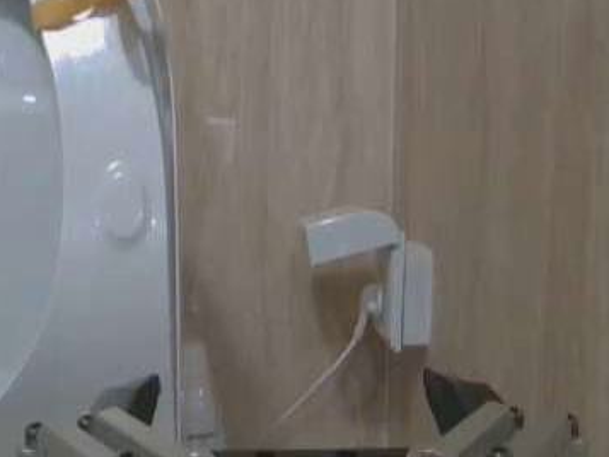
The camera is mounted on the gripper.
1. Which is nearer to the camera, would you say: the spot at column 145, row 123 or the spot at column 533, row 217? Answer in a sentence.
In the comparison between the spot at column 145, row 123 and the spot at column 533, row 217, the closer to the camera is the spot at column 145, row 123.
2. Please determine how far apart the spot at column 331, row 387 and the spot at column 533, row 217 are. In cm, please. Answer in a sentence.
The straight-line distance between the spot at column 331, row 387 and the spot at column 533, row 217 is 35.7 cm.
3. What is the distance between the camera and the spot at column 514, row 379, in cm? Answer in a sentence.
The spot at column 514, row 379 lies at roughly 51.1 cm from the camera.
